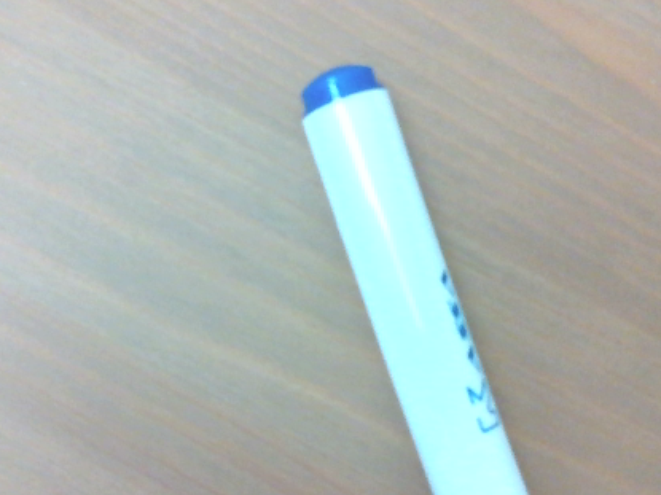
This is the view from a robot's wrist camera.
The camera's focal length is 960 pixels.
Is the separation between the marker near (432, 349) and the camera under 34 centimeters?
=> yep
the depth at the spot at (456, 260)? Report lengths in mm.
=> 179 millimeters
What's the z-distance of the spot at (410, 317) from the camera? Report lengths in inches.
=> 6.6 inches
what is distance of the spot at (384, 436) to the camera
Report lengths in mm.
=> 177 millimeters
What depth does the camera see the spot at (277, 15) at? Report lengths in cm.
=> 17.8 centimeters
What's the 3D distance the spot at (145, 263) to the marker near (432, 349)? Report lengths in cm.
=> 5.3 centimeters
